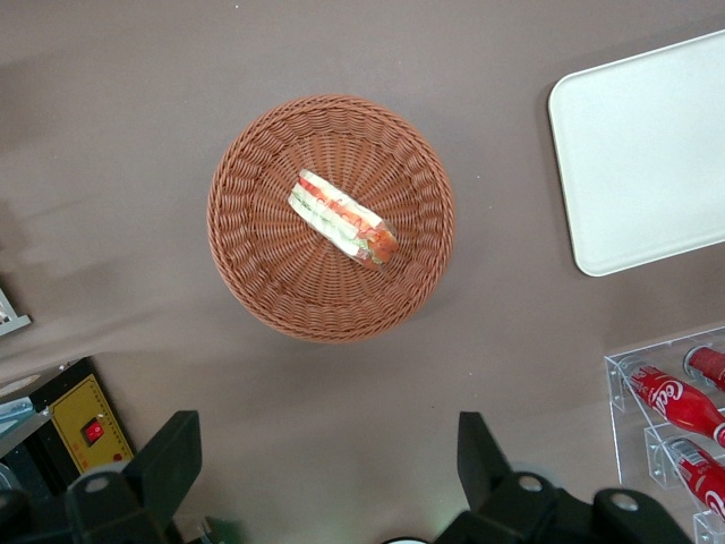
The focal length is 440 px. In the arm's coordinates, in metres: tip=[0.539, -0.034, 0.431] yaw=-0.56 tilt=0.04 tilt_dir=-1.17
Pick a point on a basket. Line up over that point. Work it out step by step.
Basket: at (280, 269)
Spot straight below the gripper: (344, 258)
Offset right in the picture: about -0.085 m
Offset up in the picture: about -0.012 m
Picture right, in the arm's axes = (cos(yaw), sin(yaw)) = (cos(-0.56), sin(-0.56)) = (0.847, -0.531)
Picture up, in the arm's axes = (-sin(yaw), cos(yaw)) = (0.531, 0.847)
Move = offset right * picture right + offset up * picture up = -0.085 * (0.847, -0.531) + (-0.012) * (0.531, 0.847) = (-0.078, 0.035) m
Target = tip + move = (0.539, -0.034) + (-0.078, 0.035) = (0.461, 0.001) m
Distance to move = sqrt((-0.078)^2 + 0.035^2) = 0.085 m
Already lined up (within 0.02 m)? 0.085 >= 0.02, so no
